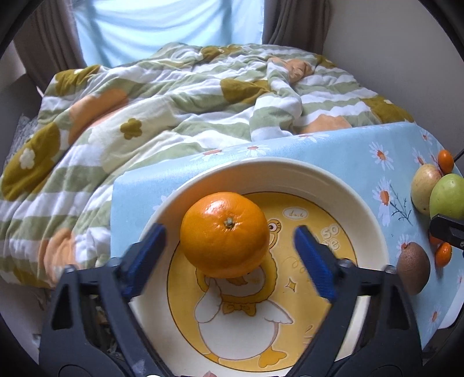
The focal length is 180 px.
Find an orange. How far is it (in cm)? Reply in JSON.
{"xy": [225, 233], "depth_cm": 9.2}
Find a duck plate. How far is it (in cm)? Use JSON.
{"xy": [290, 177], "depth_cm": 14.4}
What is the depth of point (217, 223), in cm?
9.4
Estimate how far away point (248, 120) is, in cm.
47.0
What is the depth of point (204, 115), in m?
0.500
